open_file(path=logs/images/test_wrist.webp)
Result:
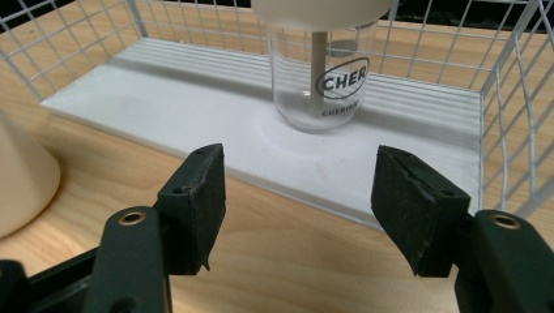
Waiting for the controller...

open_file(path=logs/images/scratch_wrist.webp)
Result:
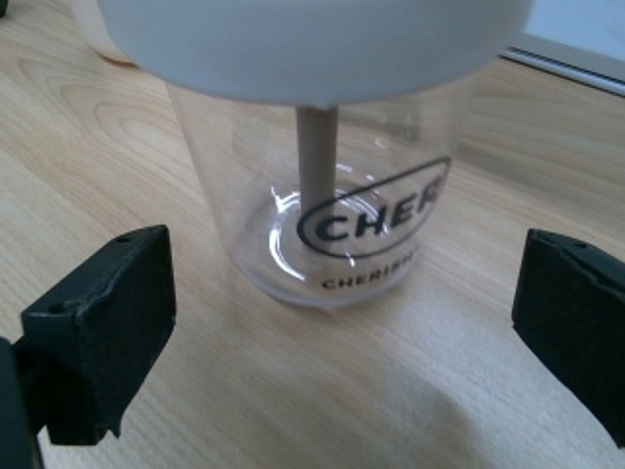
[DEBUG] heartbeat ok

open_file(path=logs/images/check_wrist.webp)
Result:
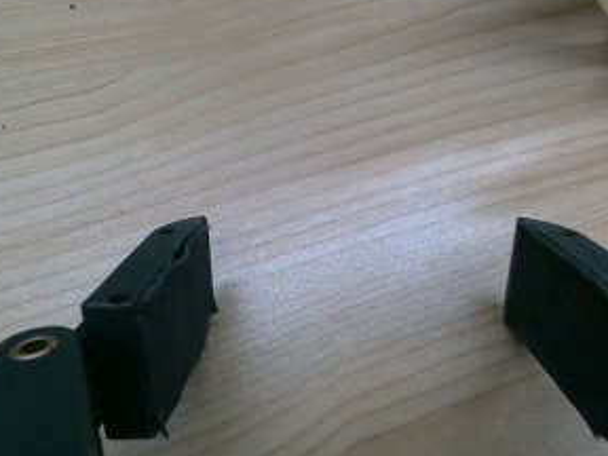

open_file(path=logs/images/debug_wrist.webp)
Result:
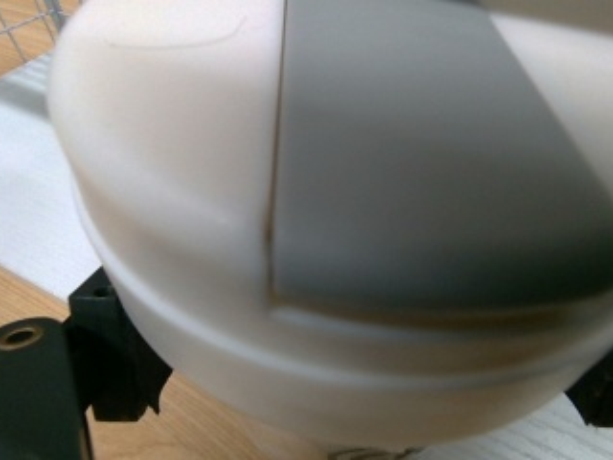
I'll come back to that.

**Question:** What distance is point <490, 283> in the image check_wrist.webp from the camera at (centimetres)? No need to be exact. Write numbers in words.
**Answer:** eleven centimetres

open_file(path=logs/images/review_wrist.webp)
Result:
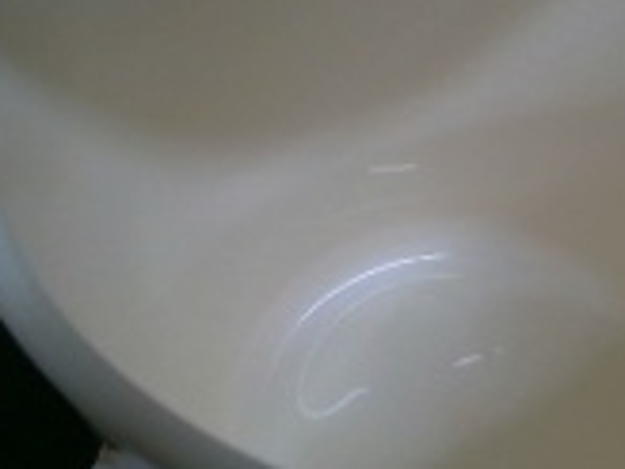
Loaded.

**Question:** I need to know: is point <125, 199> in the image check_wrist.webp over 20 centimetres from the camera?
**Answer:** no

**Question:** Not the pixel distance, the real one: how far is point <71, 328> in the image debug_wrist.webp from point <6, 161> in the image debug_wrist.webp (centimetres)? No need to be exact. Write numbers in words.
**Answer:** nineteen centimetres

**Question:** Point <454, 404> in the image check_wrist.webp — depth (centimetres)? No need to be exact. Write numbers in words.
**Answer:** nine centimetres

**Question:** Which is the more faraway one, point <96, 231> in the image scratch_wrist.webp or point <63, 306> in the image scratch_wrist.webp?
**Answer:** point <96, 231> in the image scratch_wrist.webp

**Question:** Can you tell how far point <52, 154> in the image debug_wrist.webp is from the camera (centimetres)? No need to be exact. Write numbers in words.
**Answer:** twenty-two centimetres

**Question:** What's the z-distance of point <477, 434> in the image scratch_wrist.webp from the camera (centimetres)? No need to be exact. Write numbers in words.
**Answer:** eleven centimetres

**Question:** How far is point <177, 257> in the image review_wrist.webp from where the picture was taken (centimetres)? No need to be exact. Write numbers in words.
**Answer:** ten centimetres

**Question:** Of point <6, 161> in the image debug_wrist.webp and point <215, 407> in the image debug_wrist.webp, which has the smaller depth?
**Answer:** point <215, 407> in the image debug_wrist.webp

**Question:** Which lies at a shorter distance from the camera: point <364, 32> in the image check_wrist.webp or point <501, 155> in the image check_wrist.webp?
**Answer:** point <501, 155> in the image check_wrist.webp

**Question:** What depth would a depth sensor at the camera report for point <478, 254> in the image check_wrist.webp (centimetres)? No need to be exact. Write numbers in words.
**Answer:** eleven centimetres

